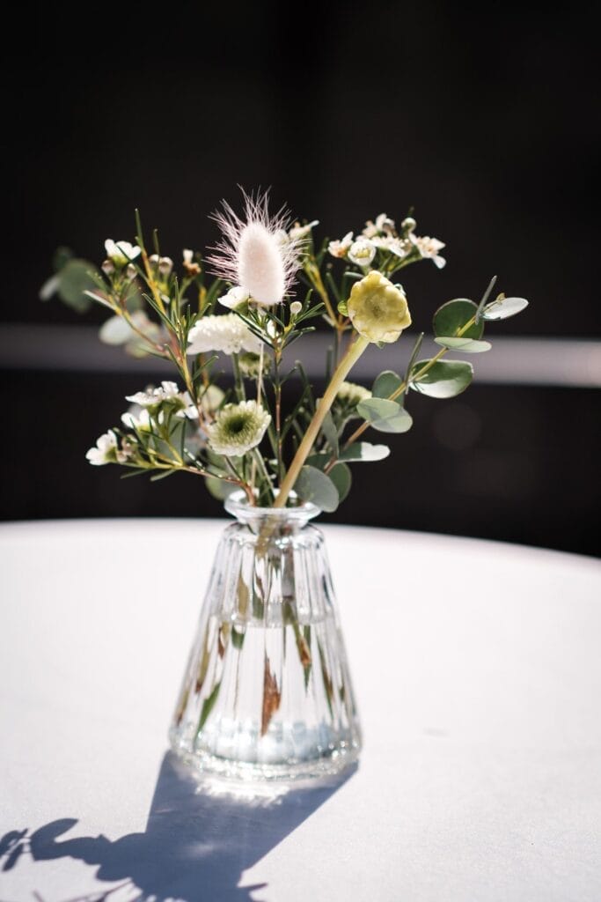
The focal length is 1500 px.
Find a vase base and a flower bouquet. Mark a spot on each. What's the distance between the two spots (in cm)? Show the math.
Vase base: pixel (267, 767), depth ≈ 61.6 cm
Flower bouquet: pixel (267, 451), depth ≈ 65.2 cm
Difference across the image ≈ 13.0 cm
Depth difference = 65.2 − 61.6 = 3.6 cm
Straight-line distance = √(difference across the image² + depth difference²) = √(13.0² + 3.6²) = 13.5 cm
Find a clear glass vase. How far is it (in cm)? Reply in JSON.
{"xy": [267, 658], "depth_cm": 61.9}
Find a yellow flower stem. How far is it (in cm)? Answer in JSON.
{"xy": [321, 417], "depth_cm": 60.0}
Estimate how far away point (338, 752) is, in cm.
63.3
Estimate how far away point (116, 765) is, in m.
0.638
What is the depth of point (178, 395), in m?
0.591
